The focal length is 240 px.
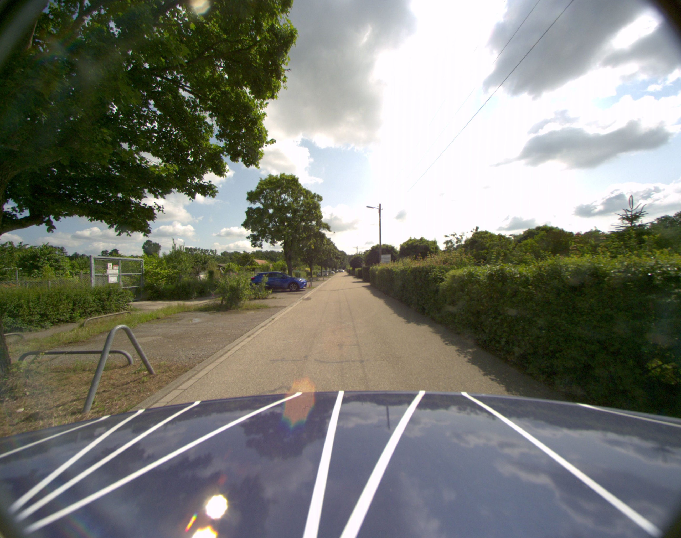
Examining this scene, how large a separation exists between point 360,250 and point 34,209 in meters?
57.5

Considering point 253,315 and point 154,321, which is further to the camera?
point 253,315

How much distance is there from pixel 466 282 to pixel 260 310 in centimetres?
792

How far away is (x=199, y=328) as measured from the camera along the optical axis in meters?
7.48

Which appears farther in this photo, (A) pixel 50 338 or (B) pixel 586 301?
(A) pixel 50 338

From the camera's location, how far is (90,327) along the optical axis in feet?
23.2

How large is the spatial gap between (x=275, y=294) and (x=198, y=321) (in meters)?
8.06

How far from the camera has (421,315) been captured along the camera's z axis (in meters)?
7.76

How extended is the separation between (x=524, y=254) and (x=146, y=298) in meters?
23.3

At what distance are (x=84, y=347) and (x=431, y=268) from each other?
9433 millimetres

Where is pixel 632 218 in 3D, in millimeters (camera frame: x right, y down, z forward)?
(10854, -1997, 8939)

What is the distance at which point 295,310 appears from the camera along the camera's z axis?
10.3 m

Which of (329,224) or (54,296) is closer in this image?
(54,296)

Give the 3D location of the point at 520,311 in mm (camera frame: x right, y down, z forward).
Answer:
(2764, 611, 3692)

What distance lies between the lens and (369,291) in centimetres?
1697

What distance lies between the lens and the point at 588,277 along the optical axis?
9.21 feet

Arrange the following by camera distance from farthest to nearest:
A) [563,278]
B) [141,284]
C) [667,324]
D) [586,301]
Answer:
[141,284] > [563,278] > [586,301] > [667,324]

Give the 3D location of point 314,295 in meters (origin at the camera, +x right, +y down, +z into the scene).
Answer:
(-1.81, 1.58, 15.57)

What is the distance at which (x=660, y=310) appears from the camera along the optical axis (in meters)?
2.30

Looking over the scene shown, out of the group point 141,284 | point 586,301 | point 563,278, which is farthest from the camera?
point 141,284

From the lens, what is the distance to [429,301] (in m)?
7.38

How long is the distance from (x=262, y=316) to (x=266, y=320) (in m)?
0.85

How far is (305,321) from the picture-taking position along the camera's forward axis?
7997mm
